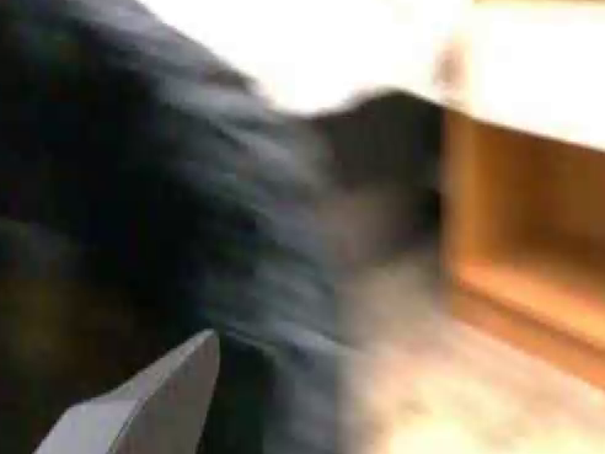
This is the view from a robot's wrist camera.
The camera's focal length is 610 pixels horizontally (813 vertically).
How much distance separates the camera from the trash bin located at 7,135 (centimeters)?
It's 24.5 cm away.
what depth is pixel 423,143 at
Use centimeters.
Roughly 100.2 cm.
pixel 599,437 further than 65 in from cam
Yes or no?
No.
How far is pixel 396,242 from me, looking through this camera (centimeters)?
Estimated at 121.8 cm.
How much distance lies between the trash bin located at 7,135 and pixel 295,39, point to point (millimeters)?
Roughly 528 mm.
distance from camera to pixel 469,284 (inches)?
Approximately 39.4 in.
